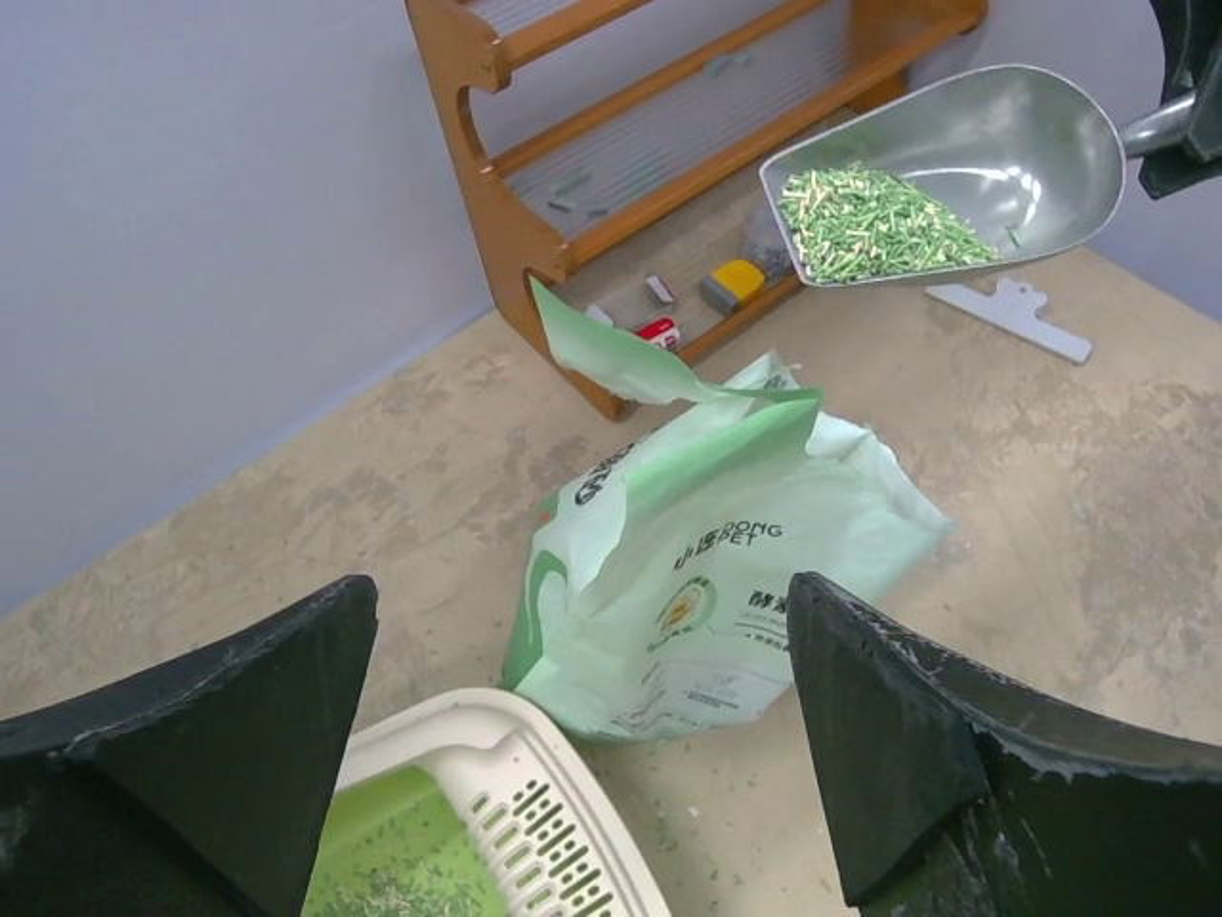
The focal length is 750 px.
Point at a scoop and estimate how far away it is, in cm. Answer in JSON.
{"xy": [1007, 142], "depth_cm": 30.1}
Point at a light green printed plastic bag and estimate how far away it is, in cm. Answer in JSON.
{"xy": [669, 553], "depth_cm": 33.0}
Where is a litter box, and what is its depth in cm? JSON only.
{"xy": [468, 812], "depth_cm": 43.0}
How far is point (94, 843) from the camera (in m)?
0.068
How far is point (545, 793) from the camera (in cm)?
42.3
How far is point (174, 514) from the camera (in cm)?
65.4
